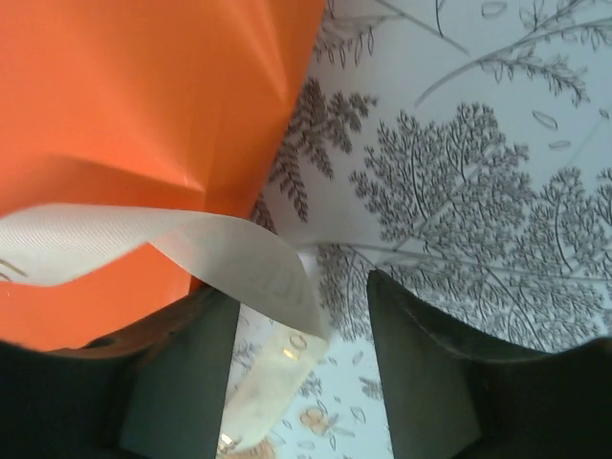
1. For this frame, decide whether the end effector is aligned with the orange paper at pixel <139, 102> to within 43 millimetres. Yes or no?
no
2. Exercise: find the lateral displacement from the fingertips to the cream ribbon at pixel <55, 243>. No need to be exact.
6 centimetres left
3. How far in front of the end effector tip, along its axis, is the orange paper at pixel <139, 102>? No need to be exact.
1 centimetre
